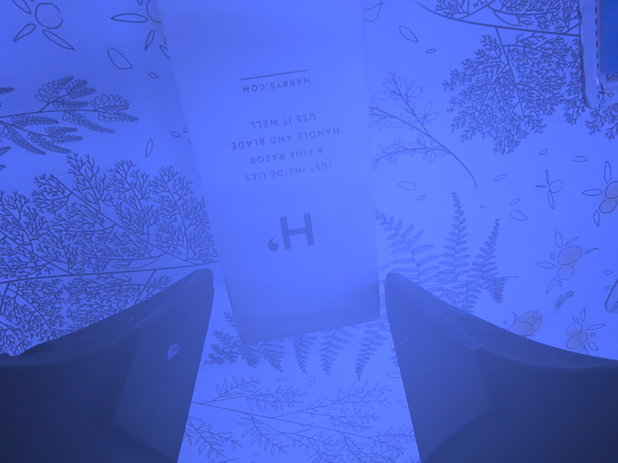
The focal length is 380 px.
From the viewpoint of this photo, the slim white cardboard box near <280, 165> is 11.8 centimeters away.
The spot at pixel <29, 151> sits 14.2 centimeters from the camera.
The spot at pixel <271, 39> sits 10.4 centimeters from the camera.
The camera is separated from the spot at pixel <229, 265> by 13.1 centimeters.
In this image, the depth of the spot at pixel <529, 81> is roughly 15.3 centimeters.
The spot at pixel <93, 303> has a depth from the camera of 17.0 centimeters.
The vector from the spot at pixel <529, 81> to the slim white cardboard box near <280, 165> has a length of 11.3 centimeters.
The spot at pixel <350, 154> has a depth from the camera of 12.0 centimeters.
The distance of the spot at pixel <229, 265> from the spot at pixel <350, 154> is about 5.5 centimeters.
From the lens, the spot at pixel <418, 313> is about 11.1 centimeters away.
